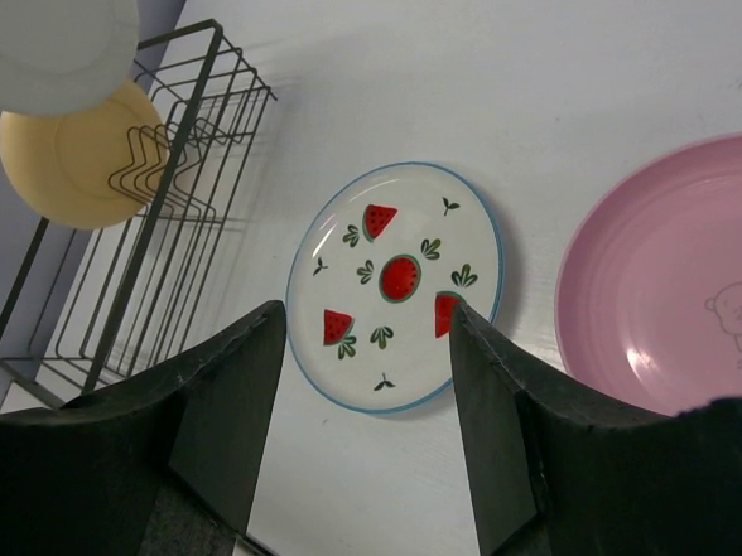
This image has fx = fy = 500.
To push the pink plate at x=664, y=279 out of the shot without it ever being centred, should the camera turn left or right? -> left
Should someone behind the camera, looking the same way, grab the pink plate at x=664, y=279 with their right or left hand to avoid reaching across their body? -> right
